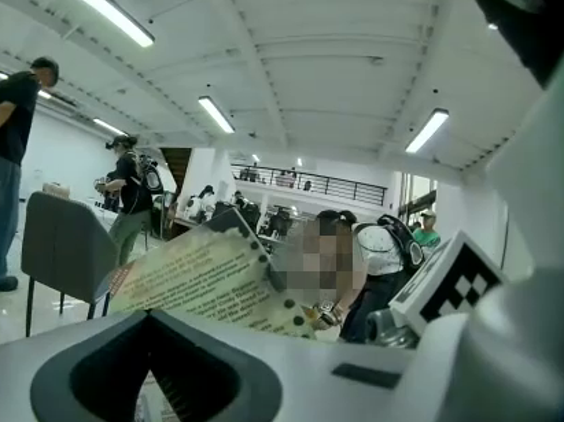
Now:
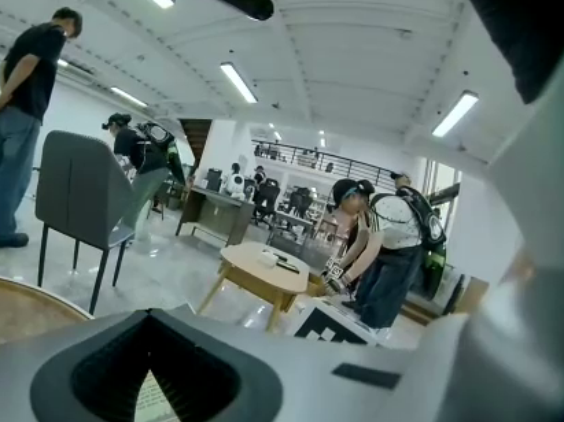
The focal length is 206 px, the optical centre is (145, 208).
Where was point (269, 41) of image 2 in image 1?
[245, 75]
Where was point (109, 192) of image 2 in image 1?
[93, 252]
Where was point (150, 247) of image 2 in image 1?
hidden
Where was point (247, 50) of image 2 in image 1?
[224, 83]
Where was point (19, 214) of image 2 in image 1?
[8, 256]
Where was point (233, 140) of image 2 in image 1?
[214, 166]
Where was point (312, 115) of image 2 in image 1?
[288, 141]
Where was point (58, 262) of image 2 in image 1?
[45, 308]
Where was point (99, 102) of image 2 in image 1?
[82, 132]
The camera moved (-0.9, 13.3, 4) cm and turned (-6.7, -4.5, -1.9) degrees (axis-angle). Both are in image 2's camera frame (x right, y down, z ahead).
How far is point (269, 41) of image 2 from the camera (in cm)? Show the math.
In image 1: (245, 75)
Lens distortion: too large to triangulate
Depth ≈ 204.6 cm
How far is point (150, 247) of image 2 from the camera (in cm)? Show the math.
In image 1: hidden, so can't triangulate
Depth ≈ 219.3 cm
